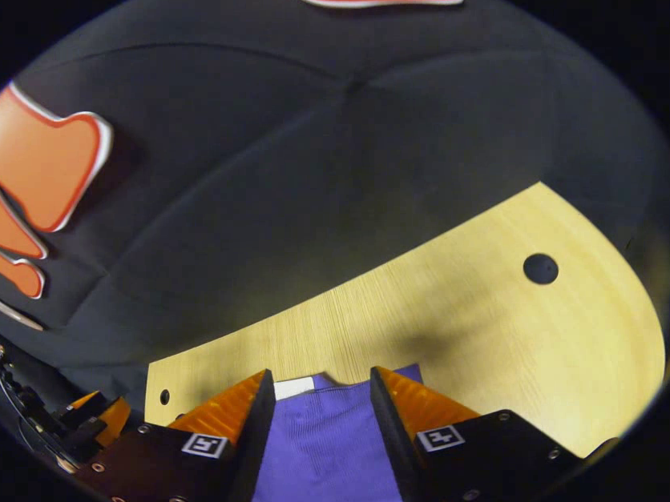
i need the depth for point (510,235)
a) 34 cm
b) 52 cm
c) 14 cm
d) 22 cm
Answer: a) 34 cm
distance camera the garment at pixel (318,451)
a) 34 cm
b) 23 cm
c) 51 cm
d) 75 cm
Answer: b) 23 cm
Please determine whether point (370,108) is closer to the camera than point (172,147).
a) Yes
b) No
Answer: b) No
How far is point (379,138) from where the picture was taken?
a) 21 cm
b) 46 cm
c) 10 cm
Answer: a) 21 cm
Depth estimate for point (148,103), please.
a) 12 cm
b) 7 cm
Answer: a) 12 cm
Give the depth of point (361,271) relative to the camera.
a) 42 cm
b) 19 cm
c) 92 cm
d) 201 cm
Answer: a) 42 cm
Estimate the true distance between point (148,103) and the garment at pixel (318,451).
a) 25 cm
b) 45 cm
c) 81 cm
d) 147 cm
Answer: b) 45 cm
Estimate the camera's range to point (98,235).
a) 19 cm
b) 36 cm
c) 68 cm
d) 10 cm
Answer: a) 19 cm
